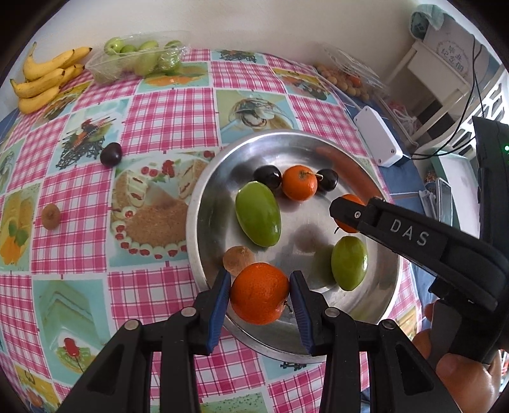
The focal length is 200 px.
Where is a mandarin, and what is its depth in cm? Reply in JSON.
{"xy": [260, 290], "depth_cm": 10.5}
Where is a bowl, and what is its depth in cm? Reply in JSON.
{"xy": [308, 238], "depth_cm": 19.2}
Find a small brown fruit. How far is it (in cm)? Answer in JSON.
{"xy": [237, 257], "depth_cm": 14.8}
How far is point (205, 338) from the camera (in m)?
0.066
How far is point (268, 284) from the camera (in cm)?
10.7
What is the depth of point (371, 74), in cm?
29.0
